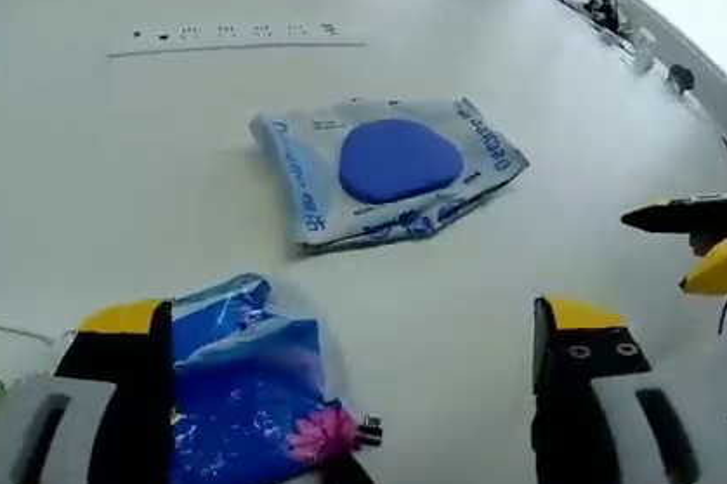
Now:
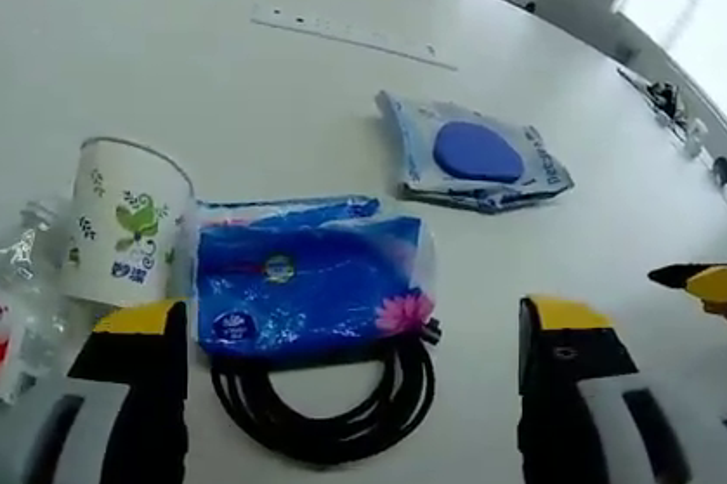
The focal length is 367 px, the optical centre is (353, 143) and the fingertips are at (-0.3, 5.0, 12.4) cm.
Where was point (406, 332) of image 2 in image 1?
[333, 454]
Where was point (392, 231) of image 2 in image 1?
[285, 340]
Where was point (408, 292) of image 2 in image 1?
[325, 405]
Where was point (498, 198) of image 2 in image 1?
[435, 214]
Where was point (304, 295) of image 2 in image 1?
[202, 436]
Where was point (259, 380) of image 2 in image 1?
out of view
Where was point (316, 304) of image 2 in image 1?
[221, 443]
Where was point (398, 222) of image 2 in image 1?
[289, 329]
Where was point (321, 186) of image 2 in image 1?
[204, 266]
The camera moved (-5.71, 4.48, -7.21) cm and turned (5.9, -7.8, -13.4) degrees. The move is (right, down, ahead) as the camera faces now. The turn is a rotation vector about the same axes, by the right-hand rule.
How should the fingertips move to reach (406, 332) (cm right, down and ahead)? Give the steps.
In image 1: (333, 454)
Lens distortion: too large to triangulate
Depth by eye ≈ 18.5 cm
Right of the camera ≈ 3.0 cm
Down from the camera ≈ 10.6 cm
Offset = (right, down, depth) − fingertips = (3.0, 10.6, 18.5) − (-0.3, 5.0, 12.4) = (3.3, 5.6, 6.1) cm
Is that point where the fingertips would close? no
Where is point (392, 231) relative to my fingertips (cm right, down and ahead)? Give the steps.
In image 1: (285, 340)
Lens distortion: too large to triangulate
Depth by eye ≈ 21.4 cm
Right of the camera ≈ 2.4 cm
Down from the camera ≈ 5.3 cm
Offset = (right, down, depth) − fingertips = (2.4, 5.3, 21.4) − (-0.3, 5.0, 12.4) = (2.7, 0.3, 9.0) cm
Is that point where the fingertips would close? no
